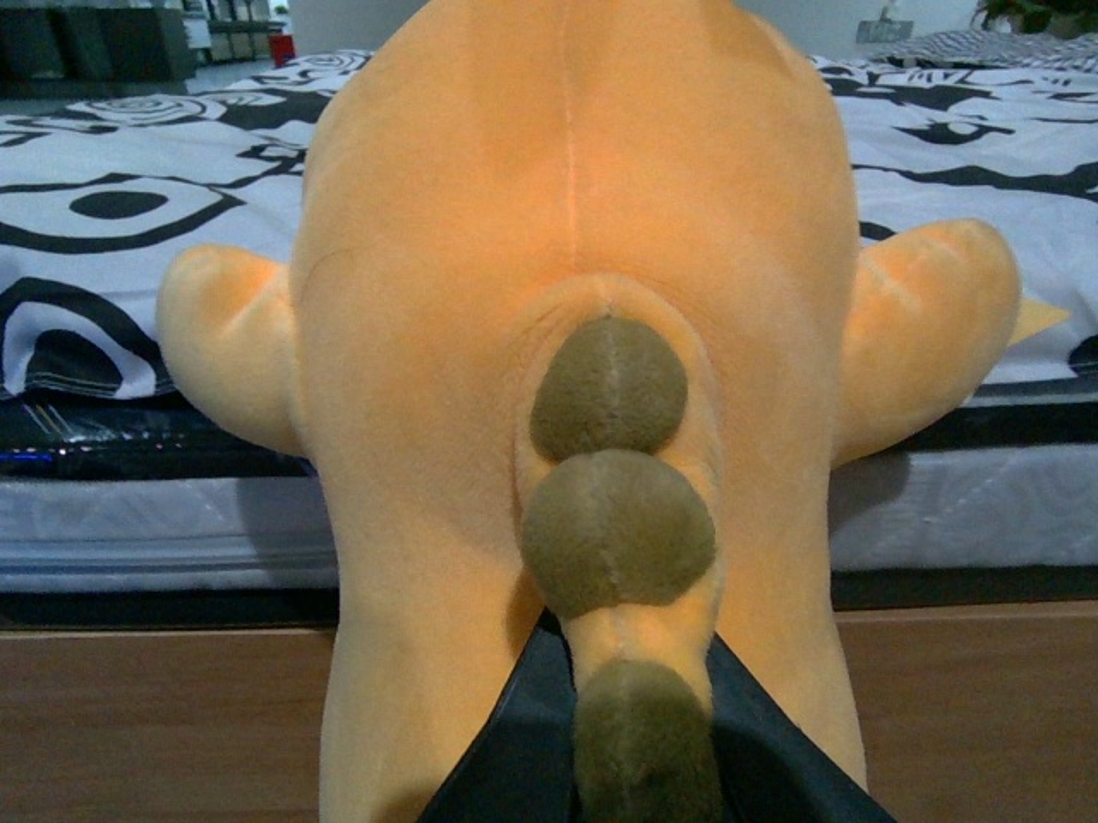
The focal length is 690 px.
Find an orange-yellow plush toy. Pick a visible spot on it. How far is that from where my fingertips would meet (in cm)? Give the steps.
Where the fingertips would meet: at (602, 572), depth ≈ 10.0 cm
Orange-yellow plush toy: at (573, 342), depth ≈ 7.7 cm
Forward = object depth − fingertip depth = 7.7 − 10.0 = -2.3 cm
Right of the fingertips ≈ -0.5 cm
Down from the fingertips ≈ -3.1 cm
Total distance = √(forward² + right² + down²) = √((-2.3)² + (-0.5)² + (-3.1)²) = 3.9 cm
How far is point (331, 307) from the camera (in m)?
0.105
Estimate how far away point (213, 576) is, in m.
0.207
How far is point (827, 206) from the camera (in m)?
0.113
